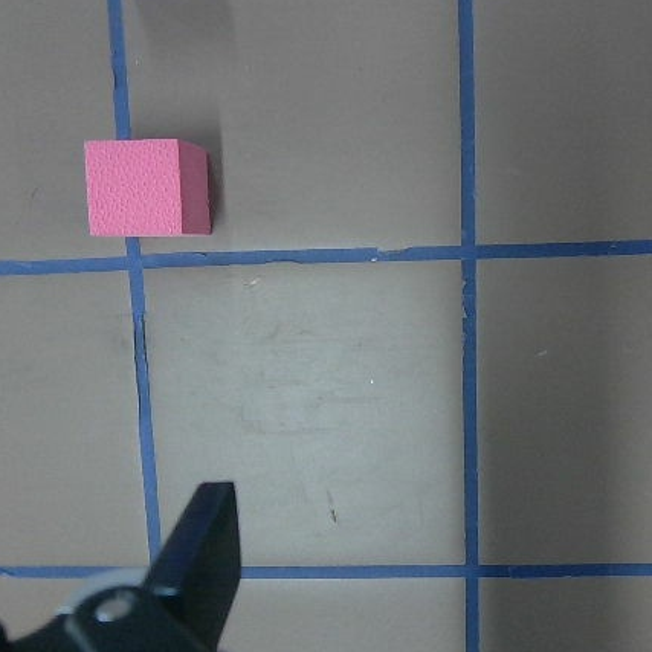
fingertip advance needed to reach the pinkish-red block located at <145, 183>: 11.9 in
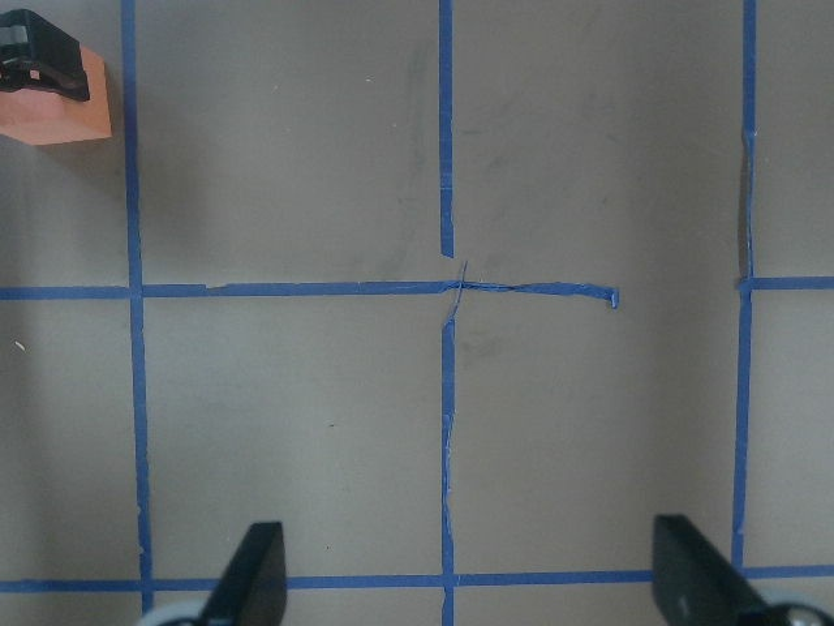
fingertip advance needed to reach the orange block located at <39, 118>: 10.3 in
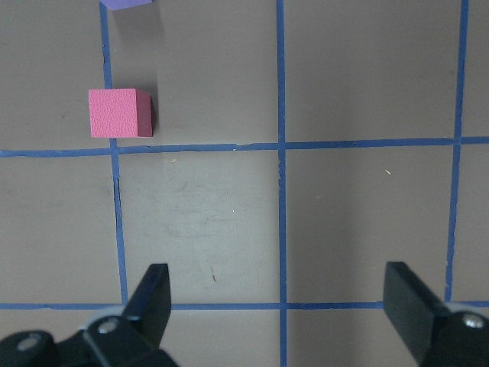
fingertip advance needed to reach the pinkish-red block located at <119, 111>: 11.8 in
